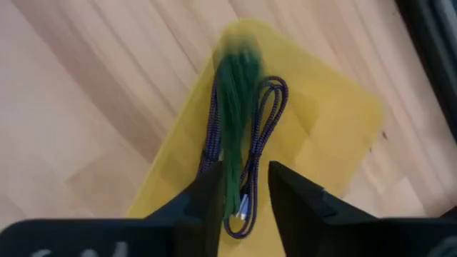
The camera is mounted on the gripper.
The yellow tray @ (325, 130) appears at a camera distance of twenty-three centimetres.
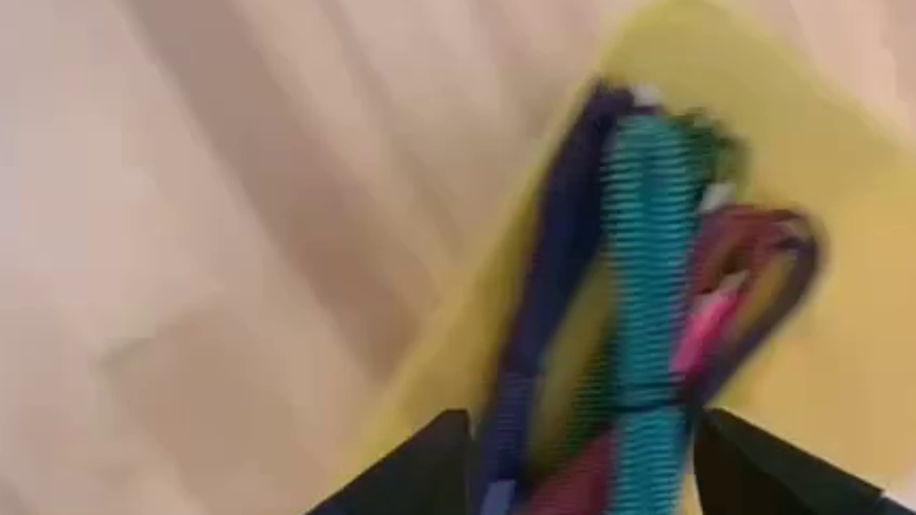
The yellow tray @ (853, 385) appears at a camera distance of twenty-five centimetres.
